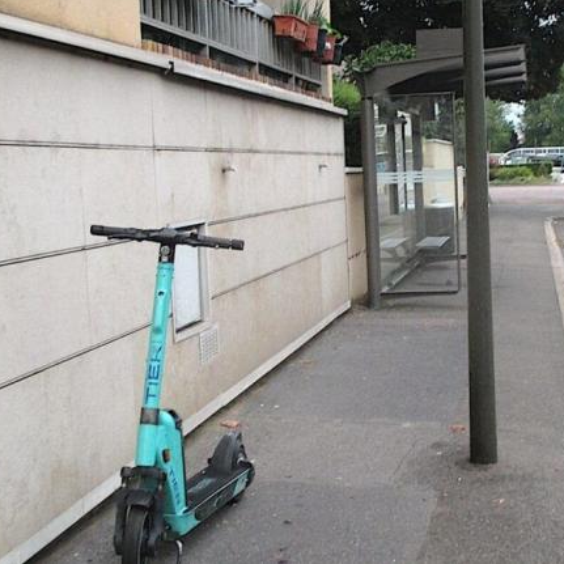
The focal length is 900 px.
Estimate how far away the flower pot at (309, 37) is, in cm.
957.0
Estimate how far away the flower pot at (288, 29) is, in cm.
905.5
